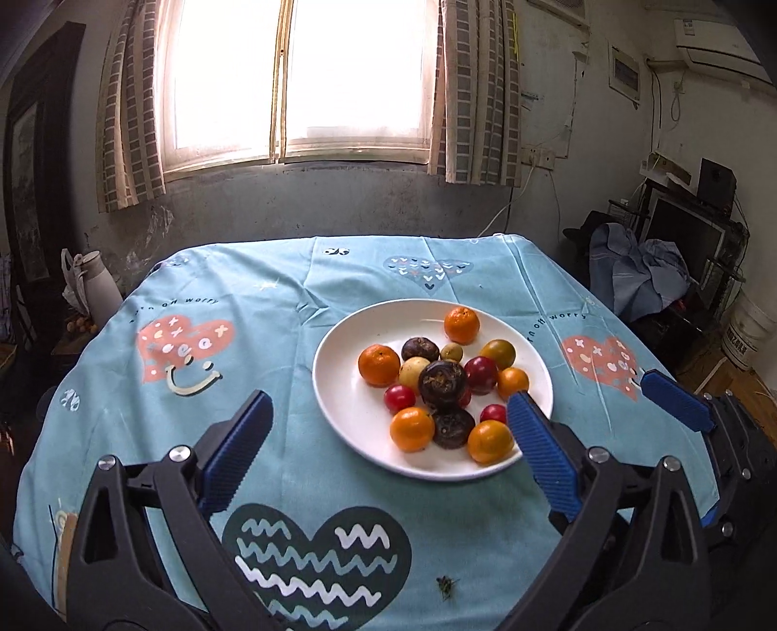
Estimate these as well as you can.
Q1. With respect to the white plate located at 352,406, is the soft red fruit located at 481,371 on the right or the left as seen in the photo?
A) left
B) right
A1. B

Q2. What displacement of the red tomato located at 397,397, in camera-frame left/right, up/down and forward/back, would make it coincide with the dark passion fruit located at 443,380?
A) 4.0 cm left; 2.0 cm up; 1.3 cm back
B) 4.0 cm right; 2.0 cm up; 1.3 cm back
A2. B

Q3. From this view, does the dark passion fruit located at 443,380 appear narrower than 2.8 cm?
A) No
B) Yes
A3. A

